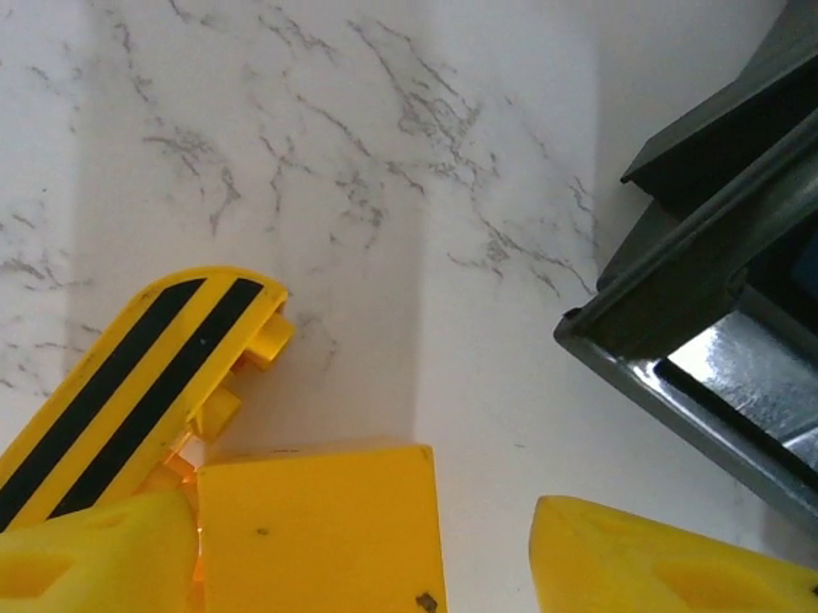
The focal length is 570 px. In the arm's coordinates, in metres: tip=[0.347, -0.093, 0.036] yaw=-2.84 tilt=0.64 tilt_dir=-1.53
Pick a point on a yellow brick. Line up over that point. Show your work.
Yellow brick: at (316, 552)
Going straight down, the gripper lands at: (361, 523)
Error right in the image ≈ -0.008 m
Error up in the image ≈ -0.004 m
Image right, in the arm's axes = (cos(yaw), sin(yaw)) = (cos(-2.84), sin(-2.84)) = (-0.955, -0.297)
Image up, in the arm's axes = (-sin(yaw), cos(yaw)) = (0.297, -0.955)
Move = error right * image right + error up * image up = -0.008 * (-0.955, -0.297) + (-0.004) * (0.297, -0.955) = (0.006, 0.006) m
Goal = tip + move = (0.347, -0.093) + (0.006, 0.006) = (0.353, -0.087) m
Length of the move = sqrt(0.006^2 + 0.006^2) = 0.008 m
Lined up already (within 0.02 m)? 0.008 < 0.02, so yes
